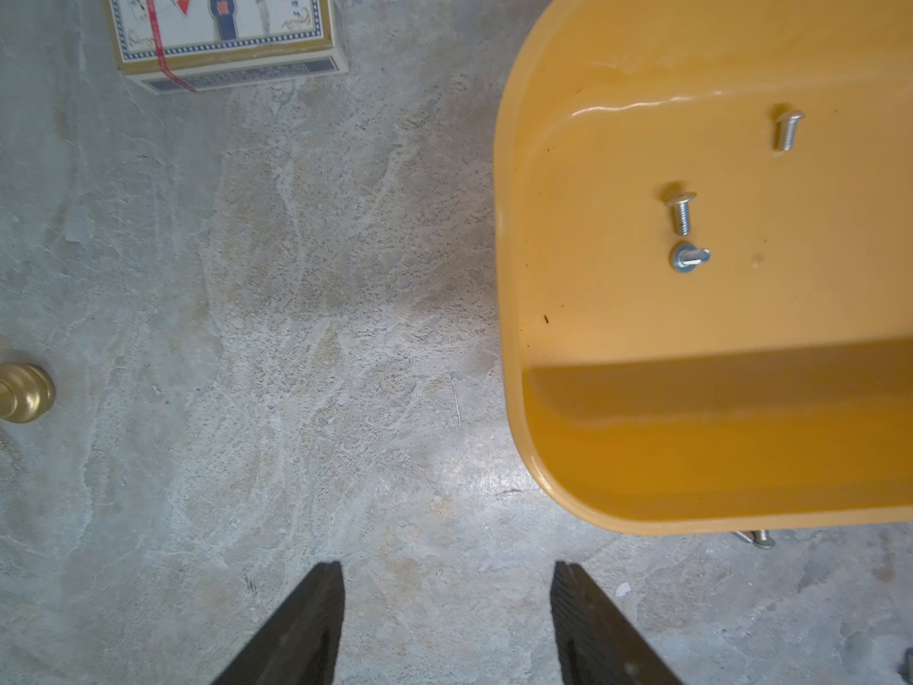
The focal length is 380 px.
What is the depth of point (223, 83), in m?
0.163
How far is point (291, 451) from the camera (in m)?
0.199
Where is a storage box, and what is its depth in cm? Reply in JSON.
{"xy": [230, 41], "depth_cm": 14.7}
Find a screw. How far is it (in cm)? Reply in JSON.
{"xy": [790, 120], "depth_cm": 15.4}
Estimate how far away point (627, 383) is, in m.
0.182
